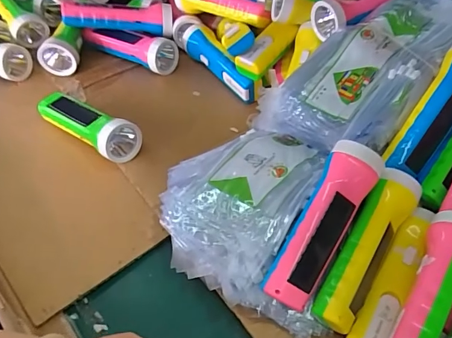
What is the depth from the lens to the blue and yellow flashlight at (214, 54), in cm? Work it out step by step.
Edges: (174, 21), (255, 93)
True size across the view: about 17.1 cm
Size in the image = sqrt((255 - 174)^2 + (93 - 21)^2) = 108 px
Focal length: about 410 px
Distance from the camera = focal length * true size / size in the image = 410 * 17.1 / 108 = 64.9 cm
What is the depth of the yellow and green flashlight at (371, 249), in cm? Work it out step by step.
Edges: (408, 174), (326, 325)
True size across the view: about 16.4 cm
Size in the image = sqrt((408 - 326)^2 + (325 - 174)^2) = 172 px
Distance from the camera = focal length * true size / size in the image = 410 * 16.4 / 172 = 39.1 cm
